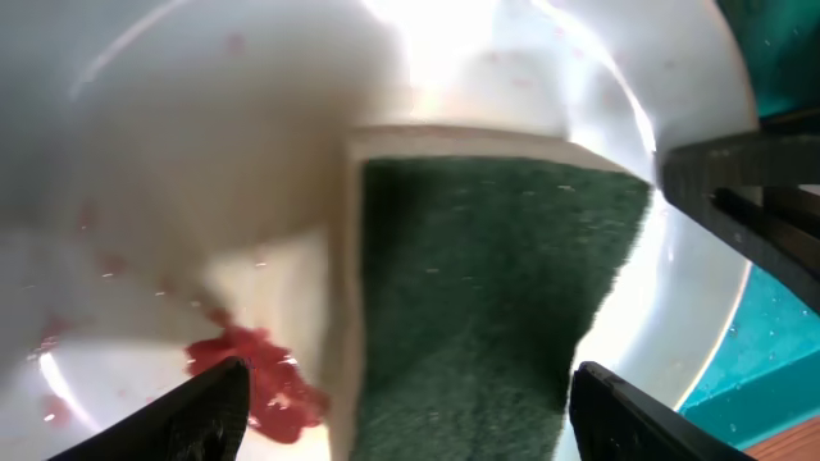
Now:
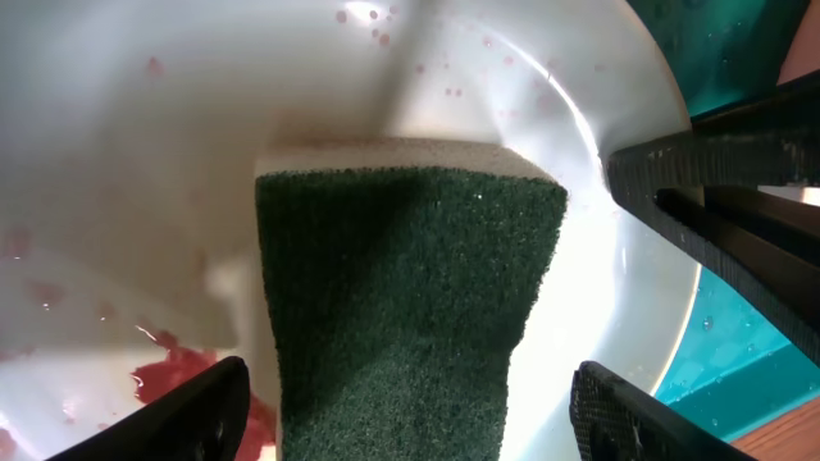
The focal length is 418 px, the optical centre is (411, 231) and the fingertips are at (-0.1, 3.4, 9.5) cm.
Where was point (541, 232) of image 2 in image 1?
[623, 225]
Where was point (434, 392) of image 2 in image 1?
[499, 380]
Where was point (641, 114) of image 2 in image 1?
[705, 112]
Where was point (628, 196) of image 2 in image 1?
[682, 194]
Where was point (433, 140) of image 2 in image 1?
[503, 131]
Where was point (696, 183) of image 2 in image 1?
[761, 183]
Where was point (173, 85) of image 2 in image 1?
[254, 62]
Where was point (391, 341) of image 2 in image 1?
[465, 328]
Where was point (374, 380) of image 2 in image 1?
[444, 366]
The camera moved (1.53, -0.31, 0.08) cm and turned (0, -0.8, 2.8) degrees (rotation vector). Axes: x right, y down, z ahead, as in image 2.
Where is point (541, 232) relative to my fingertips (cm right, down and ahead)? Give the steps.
Match in image 1: (623, 225)
Lens distortion: small
Corrected for the turn = (623, 225) rotated by (0, 0.8, -2.8) degrees = (630, 214)
Parallax in x = 630 - 541 = 89 px
Pixels from centre = 630 - 411 = 219 px
Depth = (focal length × move right - pixels from centre × move ahead) / parallax = (418 × 1.53 - 219 × 0.08) / 89 = (639.54 - 17.52) / 89 = 622.02 / 89 = 7.0 cm
Right of the camera = (x - centre x) × depth / focal length = (541 - 411) × 7.0 / 418 = 2.2 cm
Down from the camera = (y - centre y) × depth / focal length = (232 - 231) × 7.0 / 418 = 0.0 cm
From the fingertips = (right, down, depth) - fingertips = (2.2, 0.0, 7.0) - (-0.1, 3.4, 9.5) = (2.3, -3.4, -2.5) cm
Between the fingers? no
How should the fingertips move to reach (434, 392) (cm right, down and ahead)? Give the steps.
Match in image 1: (499, 380)
Lens distortion: small
Corrected for the turn = (499, 380) rotated by (0, 0.8, -2.8) degrees = (512, 376)
Parallax in x = 512 - 434 = 78 px
Pixels from centre = 512 - 411 = 101 px
Depth = (focal length × move right - pixels from centre × move ahead) / parallax = (418 × 1.53 - 101 × 0.08) / 78 = (639.54 - 8.08) / 78 = 631.46 / 78 = 8.1 cm
Right of the camera = (x - centre x) × depth / focal length = (434 - 411) × 8.1 / 418 = 0.4 cm
Down from the camera = (y - centre y) × depth / focal length = (392 - 231) × 8.1 / 418 = 3.1 cm
From the fingertips = (right, down, depth) - fingertips = (0.4, 3.1, 8.1) - (-0.1, 3.4, 9.5) = (0.5, -0.3, -1.4) cm
Between the fingers? yes
